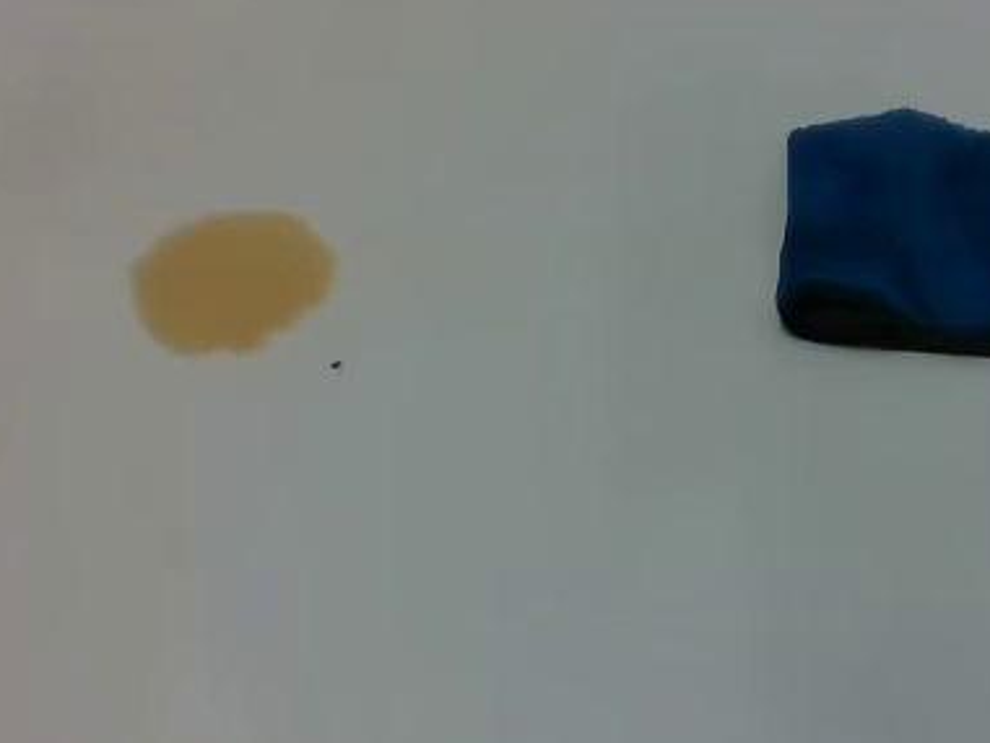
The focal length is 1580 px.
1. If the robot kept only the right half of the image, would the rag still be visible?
yes
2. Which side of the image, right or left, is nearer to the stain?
left
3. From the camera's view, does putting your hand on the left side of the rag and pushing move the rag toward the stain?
no
